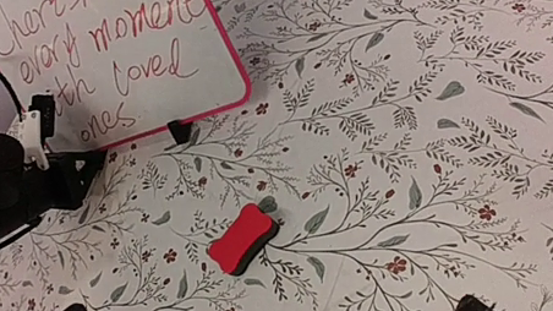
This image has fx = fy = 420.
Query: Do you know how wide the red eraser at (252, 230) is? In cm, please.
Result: It's about 3.5 centimeters across.
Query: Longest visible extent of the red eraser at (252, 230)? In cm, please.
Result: Probably 6.6 centimeters.
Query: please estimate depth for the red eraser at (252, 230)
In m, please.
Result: Depth: 0.390 meters.
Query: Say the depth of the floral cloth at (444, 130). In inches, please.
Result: Roughly 15.0 inches from the viewpoint.
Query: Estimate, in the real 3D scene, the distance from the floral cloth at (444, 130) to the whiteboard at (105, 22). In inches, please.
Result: The distance is about 15.2 inches.
